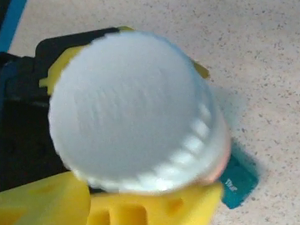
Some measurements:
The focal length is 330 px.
the ribbed white cap at column 131, row 113 horizontal offset from tool tip = 1.7 cm left
the ribbed white cap at column 131, row 113 distance from lens = 8.0 cm
TCP vertical move in camera frame for the ribbed white cap at column 131, row 113 = Up
